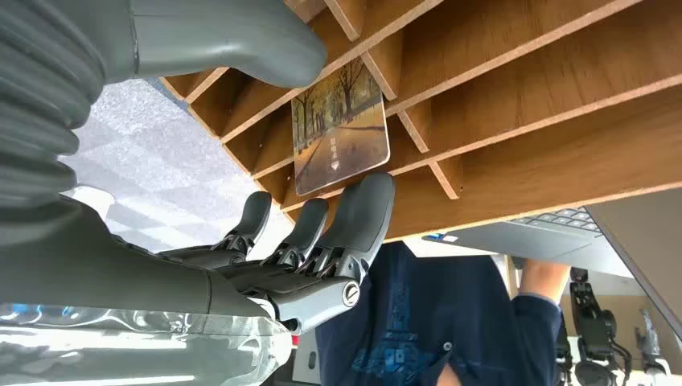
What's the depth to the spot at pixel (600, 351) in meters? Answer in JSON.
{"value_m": 1.55}
